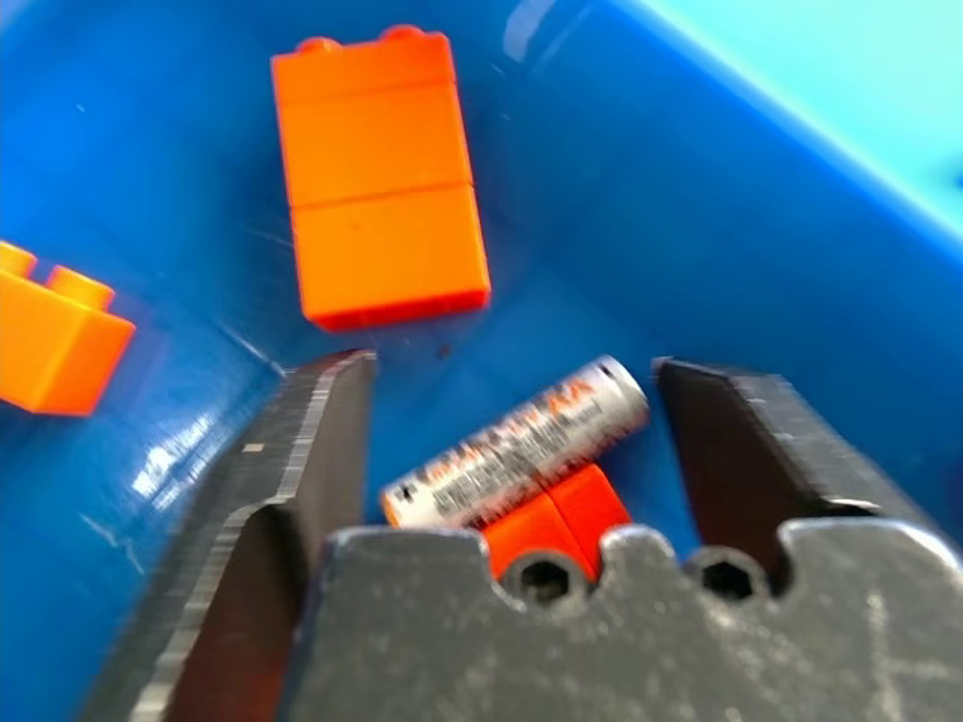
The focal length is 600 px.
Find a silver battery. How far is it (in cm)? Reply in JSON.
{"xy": [560, 429], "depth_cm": 11.3}
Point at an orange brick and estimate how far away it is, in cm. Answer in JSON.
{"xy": [62, 342], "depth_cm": 11.4}
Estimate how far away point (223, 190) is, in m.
0.133
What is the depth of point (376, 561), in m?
0.058
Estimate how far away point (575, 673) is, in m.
0.049
